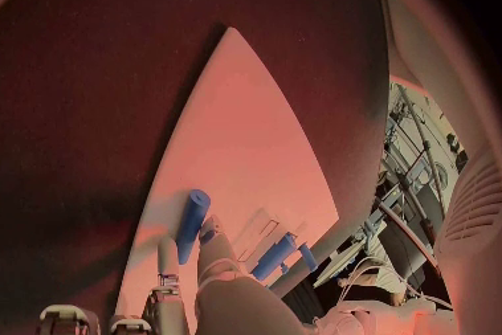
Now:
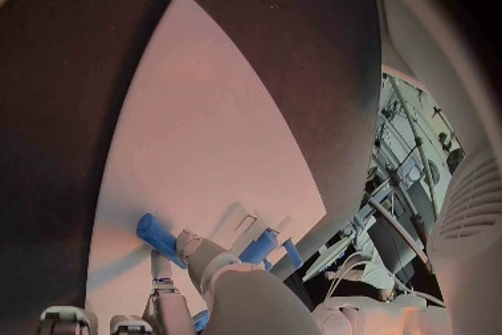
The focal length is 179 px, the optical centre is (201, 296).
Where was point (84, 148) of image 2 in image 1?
[141, 152]
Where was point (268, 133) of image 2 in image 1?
[291, 147]
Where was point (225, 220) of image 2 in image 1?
[251, 224]
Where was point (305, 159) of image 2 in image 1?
[321, 169]
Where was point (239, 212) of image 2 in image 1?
[263, 217]
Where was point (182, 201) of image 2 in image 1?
[217, 206]
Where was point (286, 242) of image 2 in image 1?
[302, 247]
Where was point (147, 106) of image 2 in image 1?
[199, 121]
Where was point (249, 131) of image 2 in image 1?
[276, 146]
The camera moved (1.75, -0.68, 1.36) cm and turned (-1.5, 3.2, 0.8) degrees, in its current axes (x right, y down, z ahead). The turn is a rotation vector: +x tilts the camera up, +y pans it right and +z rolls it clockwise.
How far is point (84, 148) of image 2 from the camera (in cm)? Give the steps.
Same point in image 1: (141, 152)
Lens distortion: too large to triangulate
Estimated depth ≈ 6.0 cm
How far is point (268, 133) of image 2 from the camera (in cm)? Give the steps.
Same point in image 1: (291, 147)
Lens distortion: too large to triangulate
Estimated depth ≈ 10.1 cm
